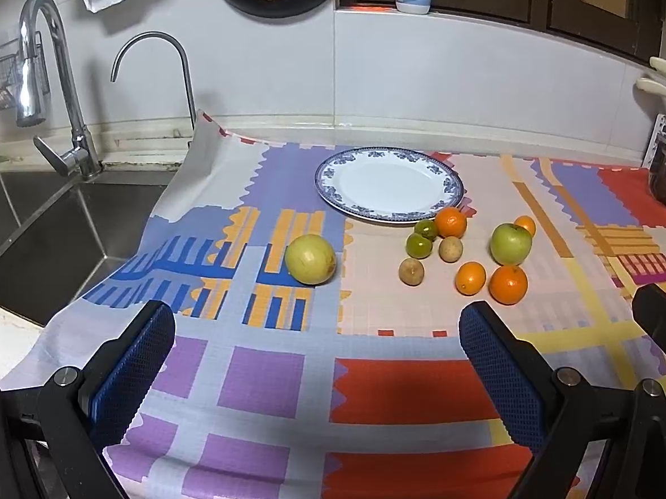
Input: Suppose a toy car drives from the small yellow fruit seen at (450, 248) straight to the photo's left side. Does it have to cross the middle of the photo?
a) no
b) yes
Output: b
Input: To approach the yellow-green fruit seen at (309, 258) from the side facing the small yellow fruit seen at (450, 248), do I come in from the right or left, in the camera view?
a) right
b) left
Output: a
